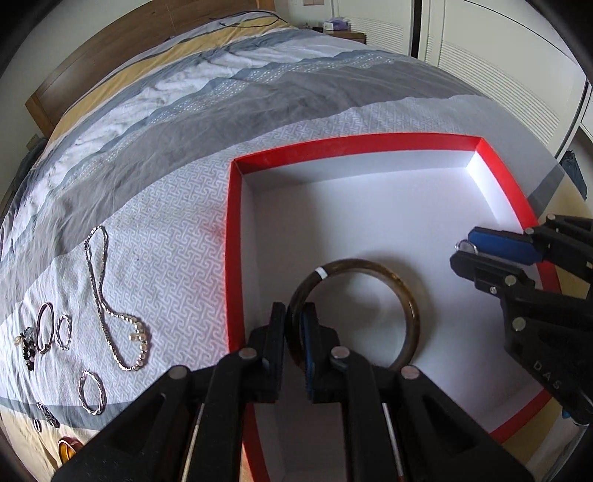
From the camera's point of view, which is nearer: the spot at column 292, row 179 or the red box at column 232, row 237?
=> the red box at column 232, row 237
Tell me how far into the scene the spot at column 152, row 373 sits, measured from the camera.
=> 0.114 meters
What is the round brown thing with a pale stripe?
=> A bangle
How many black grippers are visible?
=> There are two black grippers visible.
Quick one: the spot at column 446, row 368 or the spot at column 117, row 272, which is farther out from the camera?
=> the spot at column 117, row 272
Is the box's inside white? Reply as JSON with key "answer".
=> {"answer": "yes"}
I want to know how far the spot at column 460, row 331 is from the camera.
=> 0.106 meters
